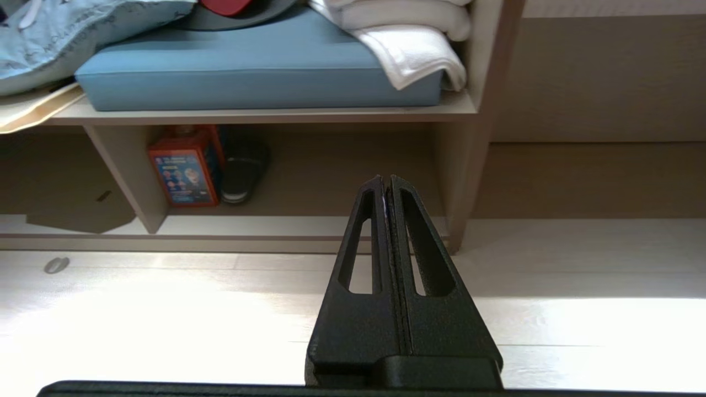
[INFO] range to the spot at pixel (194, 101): 70.9 cm.
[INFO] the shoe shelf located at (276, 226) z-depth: 96.2 cm.
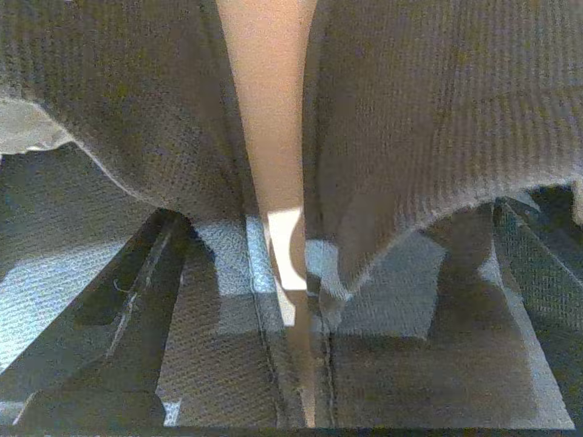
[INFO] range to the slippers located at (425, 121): 8.8 cm.
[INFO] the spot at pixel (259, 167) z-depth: 13.4 cm.
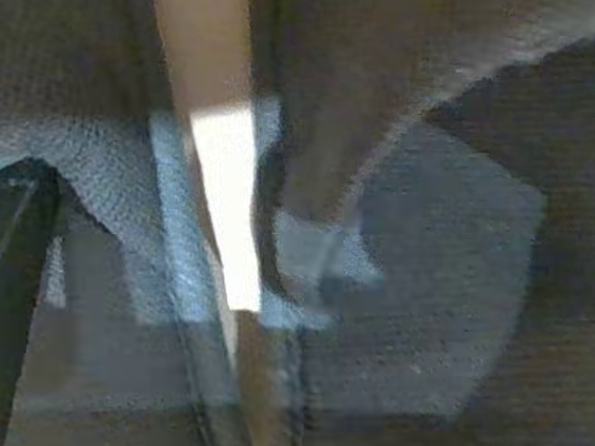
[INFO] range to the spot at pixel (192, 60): 14.5 cm.
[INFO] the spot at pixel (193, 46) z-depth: 14.5 cm.
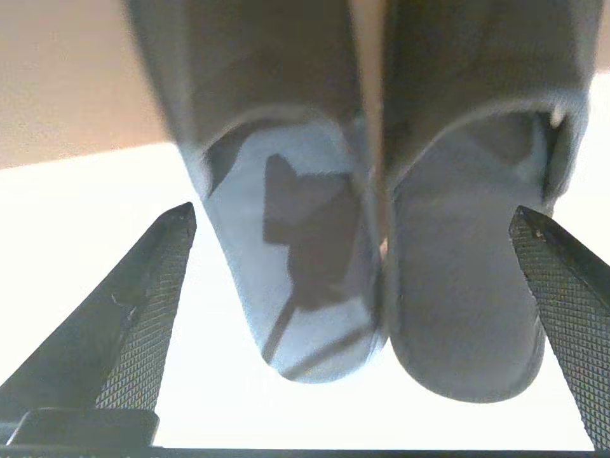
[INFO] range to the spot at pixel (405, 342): 19.3 cm.
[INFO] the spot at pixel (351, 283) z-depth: 20.4 cm.
